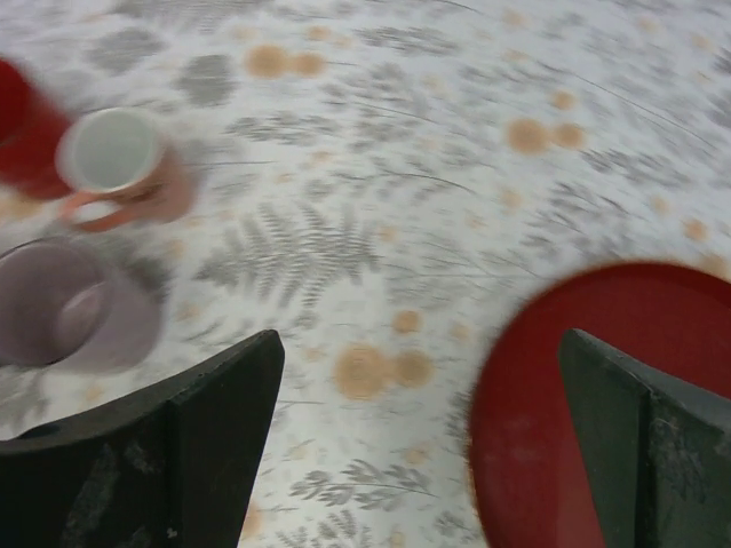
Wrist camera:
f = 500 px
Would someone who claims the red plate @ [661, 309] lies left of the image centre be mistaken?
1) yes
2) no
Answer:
1)
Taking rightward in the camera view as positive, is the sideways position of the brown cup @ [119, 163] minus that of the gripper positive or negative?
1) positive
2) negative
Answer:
2)
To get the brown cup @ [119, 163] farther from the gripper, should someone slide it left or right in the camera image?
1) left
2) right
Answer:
1)
